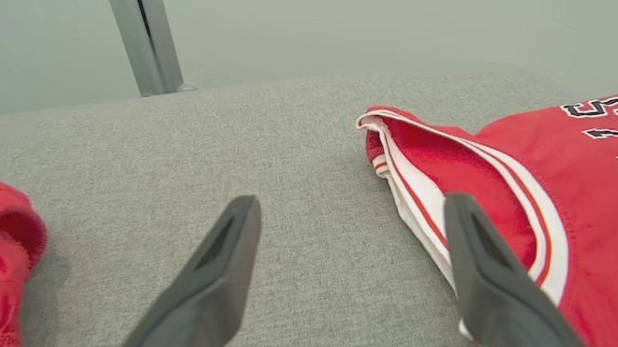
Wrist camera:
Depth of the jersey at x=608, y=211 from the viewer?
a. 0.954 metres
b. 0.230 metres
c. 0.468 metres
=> b.
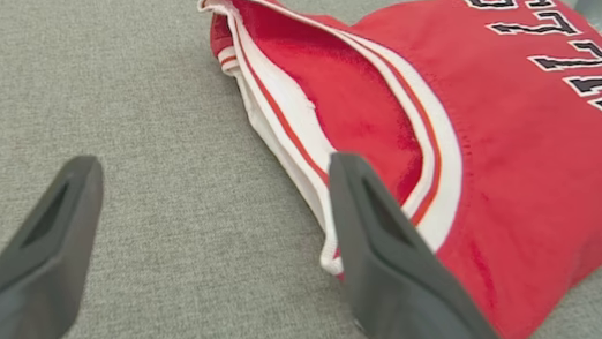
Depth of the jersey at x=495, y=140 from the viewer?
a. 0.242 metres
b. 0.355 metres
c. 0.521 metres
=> a.
